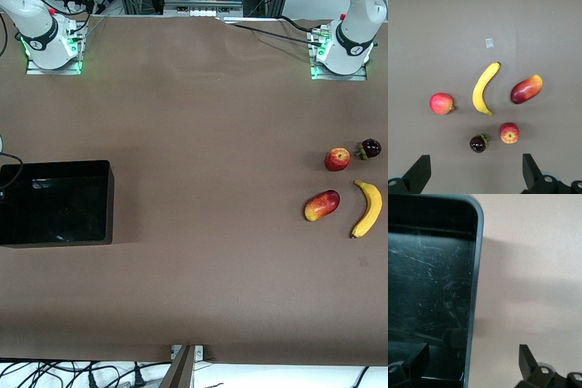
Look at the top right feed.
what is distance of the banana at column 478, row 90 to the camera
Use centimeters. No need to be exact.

53

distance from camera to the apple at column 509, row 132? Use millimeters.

522

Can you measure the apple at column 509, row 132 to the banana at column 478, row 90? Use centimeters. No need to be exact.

17

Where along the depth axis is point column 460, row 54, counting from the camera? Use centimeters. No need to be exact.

55

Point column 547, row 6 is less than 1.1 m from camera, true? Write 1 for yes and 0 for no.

1

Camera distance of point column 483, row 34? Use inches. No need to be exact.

21

